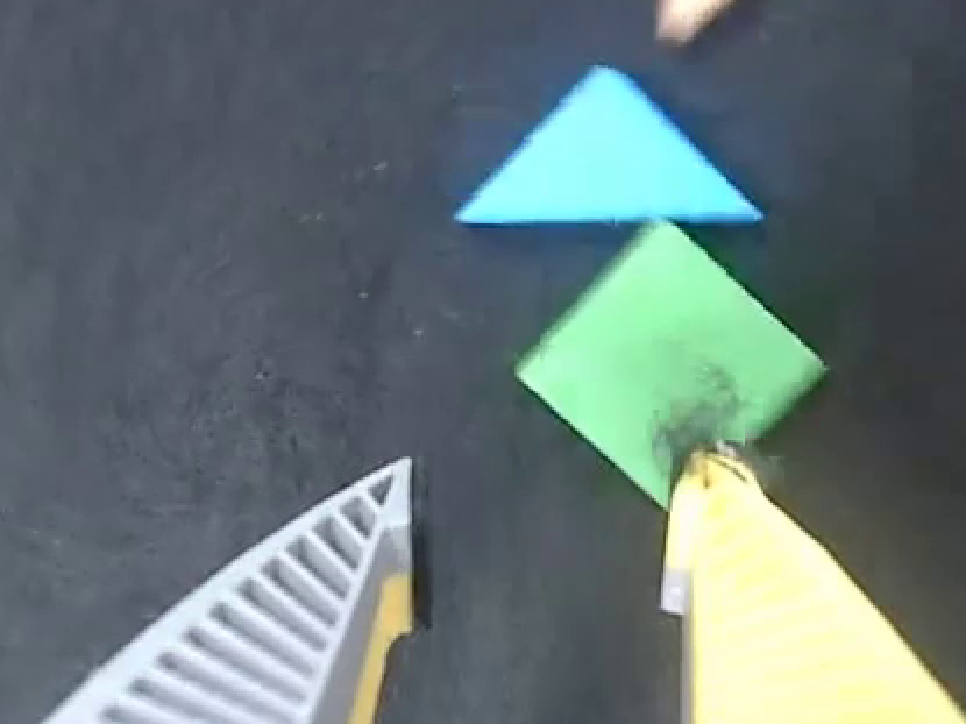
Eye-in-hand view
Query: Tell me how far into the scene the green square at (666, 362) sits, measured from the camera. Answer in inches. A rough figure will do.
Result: 7
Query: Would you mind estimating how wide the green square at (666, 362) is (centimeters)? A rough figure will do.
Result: 4
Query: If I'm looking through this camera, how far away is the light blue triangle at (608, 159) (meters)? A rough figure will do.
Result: 0.17
